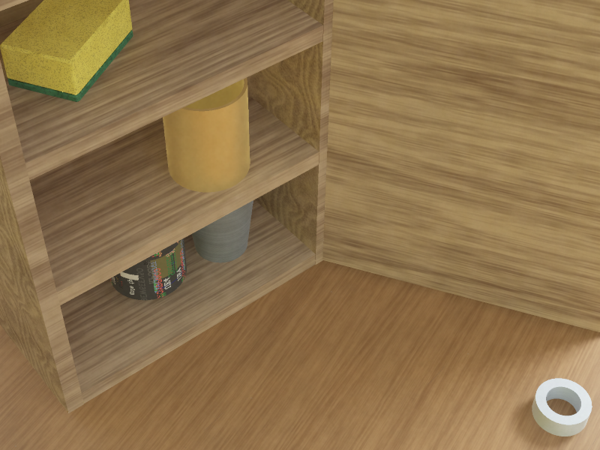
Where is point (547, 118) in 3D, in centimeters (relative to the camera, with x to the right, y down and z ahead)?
(20.8, -9.0, 84.5)

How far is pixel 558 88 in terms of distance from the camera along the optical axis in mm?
822

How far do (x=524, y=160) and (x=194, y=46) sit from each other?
11.93 inches

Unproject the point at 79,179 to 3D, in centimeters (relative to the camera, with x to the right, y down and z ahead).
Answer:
(-20.1, -4.1, 91.8)

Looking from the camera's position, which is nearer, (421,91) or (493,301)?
(421,91)

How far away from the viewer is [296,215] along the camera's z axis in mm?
1044

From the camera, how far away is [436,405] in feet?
3.083

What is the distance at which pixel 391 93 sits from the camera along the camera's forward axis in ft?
2.894

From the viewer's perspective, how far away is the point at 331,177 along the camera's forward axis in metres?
0.976

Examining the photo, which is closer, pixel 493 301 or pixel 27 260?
pixel 27 260

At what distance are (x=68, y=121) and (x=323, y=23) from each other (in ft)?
0.762

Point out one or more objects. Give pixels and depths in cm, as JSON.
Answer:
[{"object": "sponge", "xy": [66, 46], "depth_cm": 75.8}]

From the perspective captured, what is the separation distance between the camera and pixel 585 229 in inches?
36.00

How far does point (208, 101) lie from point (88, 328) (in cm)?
25.0

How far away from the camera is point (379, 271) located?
1.045 m

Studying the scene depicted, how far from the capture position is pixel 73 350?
3.145 ft

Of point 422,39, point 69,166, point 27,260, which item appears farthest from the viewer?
point 69,166

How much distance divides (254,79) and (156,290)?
228 millimetres
